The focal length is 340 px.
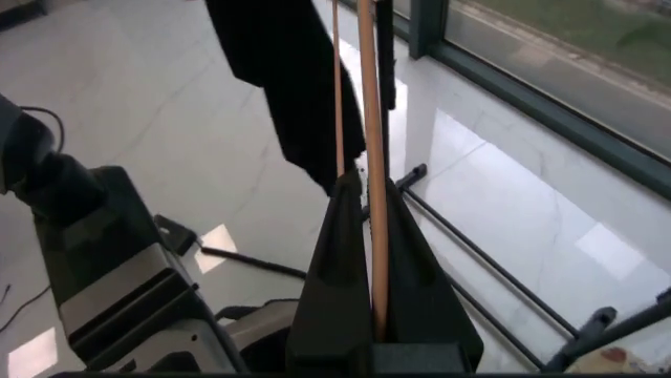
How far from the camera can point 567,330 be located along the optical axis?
966 mm

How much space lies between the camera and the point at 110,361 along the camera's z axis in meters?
0.399

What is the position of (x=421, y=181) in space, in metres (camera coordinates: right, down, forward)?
(0.350, -0.032, 1.350)

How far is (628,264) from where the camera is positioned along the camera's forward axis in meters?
1.050

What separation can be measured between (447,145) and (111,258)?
127.8 cm

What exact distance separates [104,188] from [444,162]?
1189 millimetres

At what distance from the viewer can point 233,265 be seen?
1.232 meters

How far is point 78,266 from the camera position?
453 mm

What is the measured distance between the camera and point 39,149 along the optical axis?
41.9 cm

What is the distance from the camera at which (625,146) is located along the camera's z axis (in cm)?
120.6

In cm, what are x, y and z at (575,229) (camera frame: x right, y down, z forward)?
(82.0, 13.6, 114.1)

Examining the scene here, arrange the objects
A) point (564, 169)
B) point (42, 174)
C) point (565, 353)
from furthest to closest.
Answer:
point (564, 169), point (565, 353), point (42, 174)

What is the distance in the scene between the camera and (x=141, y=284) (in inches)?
16.85

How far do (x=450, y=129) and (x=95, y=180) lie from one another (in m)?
1.321

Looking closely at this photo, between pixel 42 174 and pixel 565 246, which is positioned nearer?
pixel 42 174

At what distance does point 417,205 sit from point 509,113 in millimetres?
618

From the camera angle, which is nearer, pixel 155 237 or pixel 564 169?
pixel 155 237

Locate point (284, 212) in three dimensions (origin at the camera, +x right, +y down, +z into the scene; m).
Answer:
(-0.194, 0.092, 1.345)

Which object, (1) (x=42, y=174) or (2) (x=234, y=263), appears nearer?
(1) (x=42, y=174)

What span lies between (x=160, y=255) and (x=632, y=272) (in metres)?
1.304

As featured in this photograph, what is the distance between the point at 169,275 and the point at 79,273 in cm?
12.6

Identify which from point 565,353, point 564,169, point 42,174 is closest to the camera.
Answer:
point 42,174

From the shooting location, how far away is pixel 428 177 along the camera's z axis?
1.354 m
